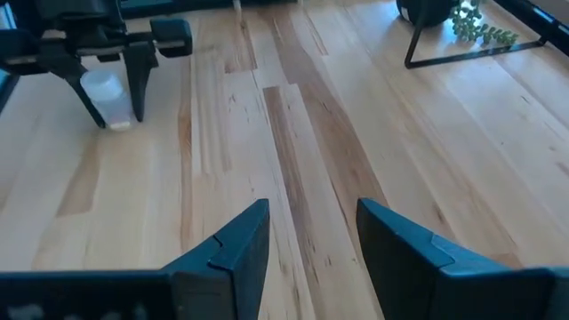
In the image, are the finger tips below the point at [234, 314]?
No

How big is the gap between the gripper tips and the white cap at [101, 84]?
Around 270 millimetres

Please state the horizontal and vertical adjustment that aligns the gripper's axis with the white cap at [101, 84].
Left: 193 millimetres / up: 28 millimetres

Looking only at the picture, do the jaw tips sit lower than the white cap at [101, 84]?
Yes

